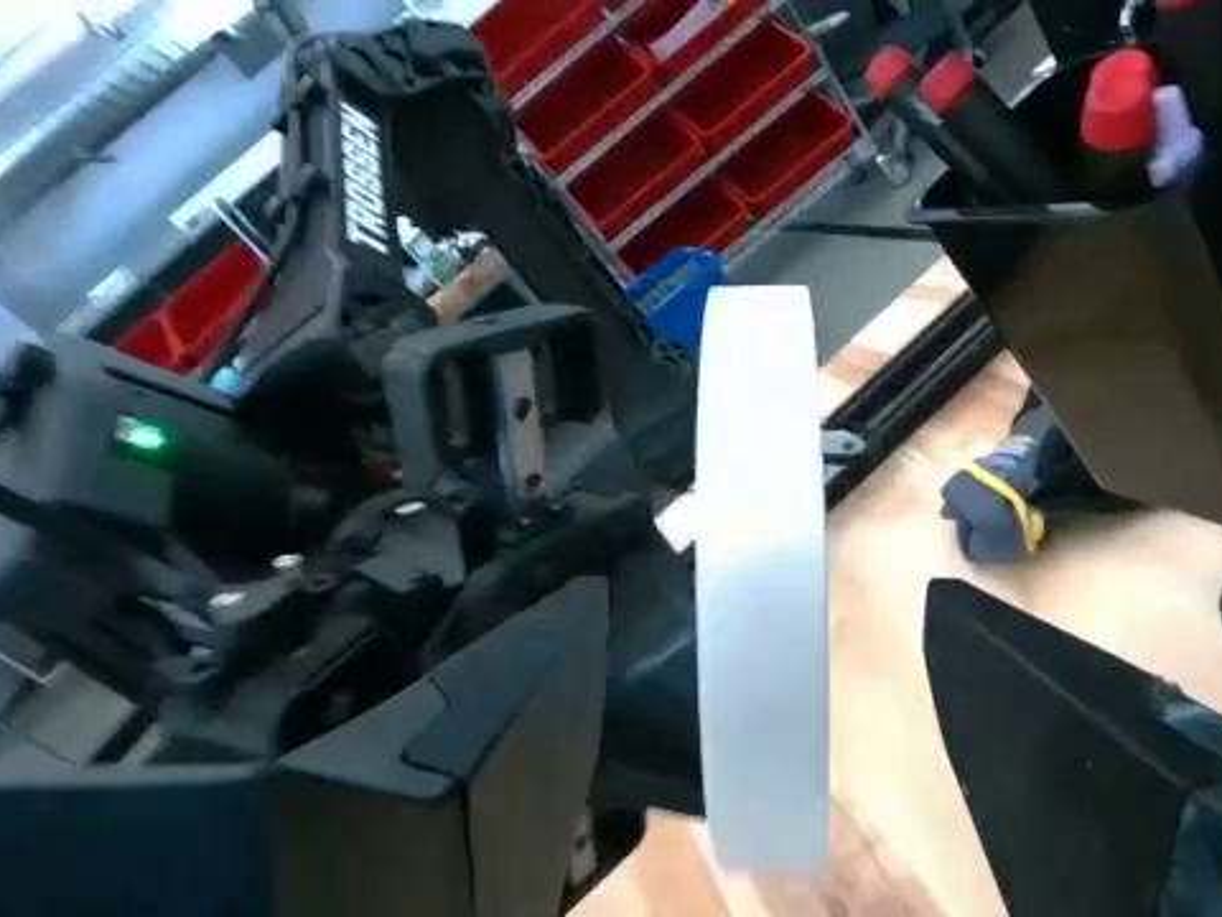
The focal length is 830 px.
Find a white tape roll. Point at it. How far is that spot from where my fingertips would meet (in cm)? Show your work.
Where the fingertips would meet: at (767, 602), depth ≈ 10.9 cm
White tape roll: at (757, 561), depth ≈ 12.0 cm
Ahead = object depth - fingertip depth = 12.0 - 10.9 = 1.1 cm
Right of the fingertips ≈ 0.0 cm
Down from the fingertips ≈ -0.4 cm
Distance = √(ahead² + right² + down²) = √(1.1² + 0.0² + (-0.4)²) = 1.2 cm
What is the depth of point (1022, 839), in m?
0.081
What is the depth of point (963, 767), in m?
0.093
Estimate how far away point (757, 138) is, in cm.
331.4
